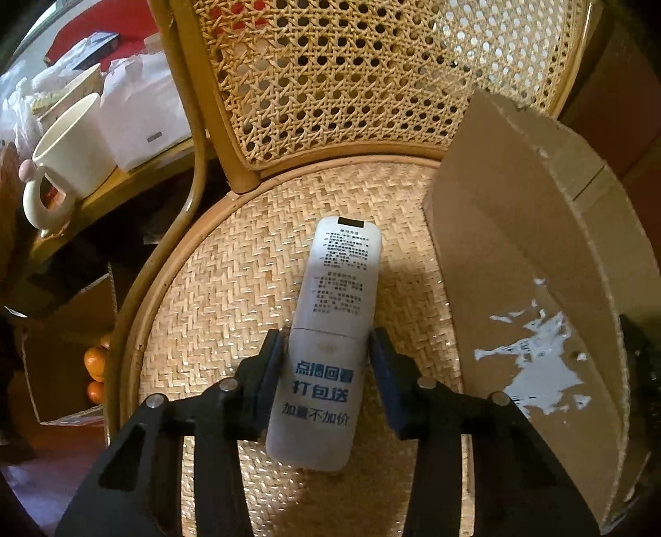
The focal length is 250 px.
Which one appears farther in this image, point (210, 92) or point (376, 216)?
point (376, 216)

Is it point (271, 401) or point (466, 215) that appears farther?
point (466, 215)

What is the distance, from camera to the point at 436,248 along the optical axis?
0.17 m

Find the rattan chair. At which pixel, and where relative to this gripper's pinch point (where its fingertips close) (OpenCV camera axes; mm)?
(231,298), offset (-58, -18, 20)

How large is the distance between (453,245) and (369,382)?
0.10 meters

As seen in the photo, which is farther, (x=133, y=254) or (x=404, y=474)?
(x=133, y=254)

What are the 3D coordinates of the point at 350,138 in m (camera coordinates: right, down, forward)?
(0.020, -0.112, 0.194)

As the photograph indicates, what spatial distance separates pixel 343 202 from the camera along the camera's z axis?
18.7 cm

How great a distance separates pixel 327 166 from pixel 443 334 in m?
0.16

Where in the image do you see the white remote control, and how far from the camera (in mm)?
[330,343], 111 mm

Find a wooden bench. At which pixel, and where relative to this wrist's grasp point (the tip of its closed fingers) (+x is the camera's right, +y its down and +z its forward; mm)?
[123, 181], offset (-202, -123, 52)

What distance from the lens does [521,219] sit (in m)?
0.09

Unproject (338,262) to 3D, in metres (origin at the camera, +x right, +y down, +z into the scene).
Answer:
(0.006, -0.004, 0.127)

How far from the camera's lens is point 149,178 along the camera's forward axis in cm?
19.8

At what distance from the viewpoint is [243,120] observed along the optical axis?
14.3 cm

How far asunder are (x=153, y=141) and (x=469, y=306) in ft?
0.95

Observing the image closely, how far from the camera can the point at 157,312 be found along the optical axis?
14.7 cm

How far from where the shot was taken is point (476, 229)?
122 millimetres

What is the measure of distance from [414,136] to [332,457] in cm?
24.6

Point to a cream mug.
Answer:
(70, 165)

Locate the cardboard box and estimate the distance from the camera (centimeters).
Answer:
(516, 289), 9.4 centimeters

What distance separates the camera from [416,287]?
0.525 feet
